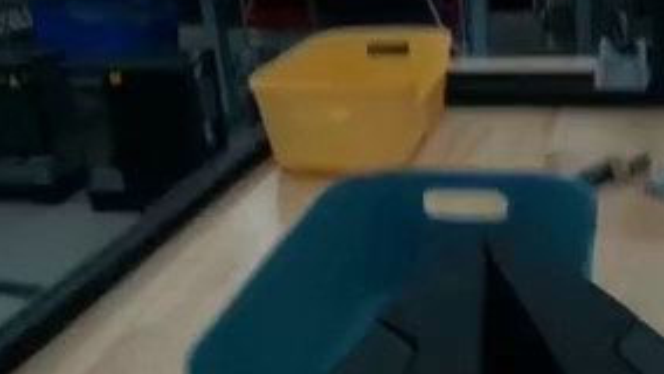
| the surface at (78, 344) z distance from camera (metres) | 0.46 |
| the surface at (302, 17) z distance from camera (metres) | 3.72 |
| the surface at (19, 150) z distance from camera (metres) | 2.92 |
